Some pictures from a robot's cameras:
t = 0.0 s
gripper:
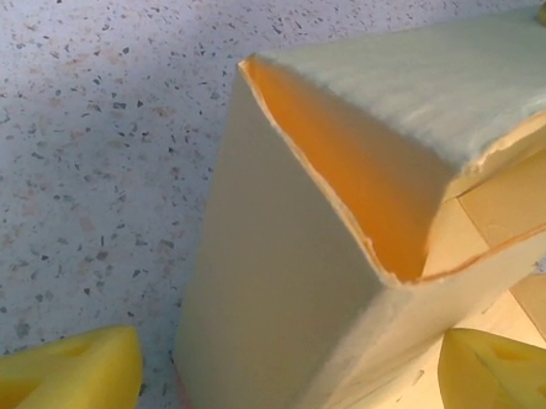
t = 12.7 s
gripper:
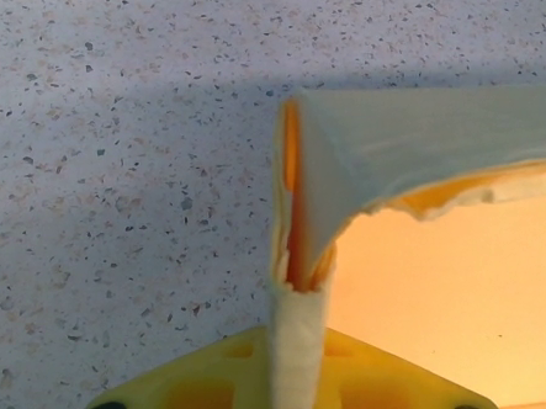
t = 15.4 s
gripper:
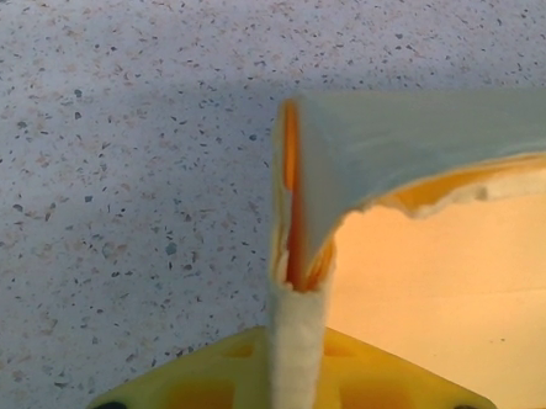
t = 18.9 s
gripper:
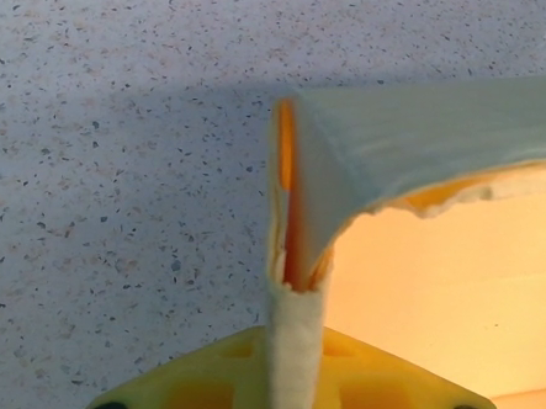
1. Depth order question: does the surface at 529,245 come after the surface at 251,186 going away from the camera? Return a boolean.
false
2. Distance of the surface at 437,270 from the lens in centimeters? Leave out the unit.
13.4
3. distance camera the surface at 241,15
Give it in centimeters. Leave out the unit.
29.7
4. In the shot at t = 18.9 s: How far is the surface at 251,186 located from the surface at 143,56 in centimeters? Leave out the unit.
9.9
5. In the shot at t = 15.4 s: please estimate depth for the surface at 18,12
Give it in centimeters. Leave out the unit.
22.4
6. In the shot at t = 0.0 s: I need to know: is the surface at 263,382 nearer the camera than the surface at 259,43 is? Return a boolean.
true
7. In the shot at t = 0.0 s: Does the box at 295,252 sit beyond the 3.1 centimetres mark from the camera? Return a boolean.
true
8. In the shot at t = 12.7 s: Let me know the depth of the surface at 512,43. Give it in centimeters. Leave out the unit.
24.6
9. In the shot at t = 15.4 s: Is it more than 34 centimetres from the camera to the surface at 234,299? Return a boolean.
false
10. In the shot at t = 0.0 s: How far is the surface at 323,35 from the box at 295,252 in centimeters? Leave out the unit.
20.9
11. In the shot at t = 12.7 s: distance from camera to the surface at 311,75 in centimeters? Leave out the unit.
21.5
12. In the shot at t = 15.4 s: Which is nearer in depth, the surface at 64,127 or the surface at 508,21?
surface at 64,127
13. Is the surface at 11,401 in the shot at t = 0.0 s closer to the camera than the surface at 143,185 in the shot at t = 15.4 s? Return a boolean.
true
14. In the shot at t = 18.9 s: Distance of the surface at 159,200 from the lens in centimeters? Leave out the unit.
22.8
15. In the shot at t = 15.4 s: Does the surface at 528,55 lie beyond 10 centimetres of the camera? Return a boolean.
true
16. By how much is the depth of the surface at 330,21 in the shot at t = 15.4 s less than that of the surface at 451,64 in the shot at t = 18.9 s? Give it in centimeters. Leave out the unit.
6.3
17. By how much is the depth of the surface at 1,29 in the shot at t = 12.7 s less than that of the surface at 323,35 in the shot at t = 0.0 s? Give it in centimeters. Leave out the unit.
5.3
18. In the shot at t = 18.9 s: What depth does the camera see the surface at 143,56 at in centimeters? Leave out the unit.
26.5
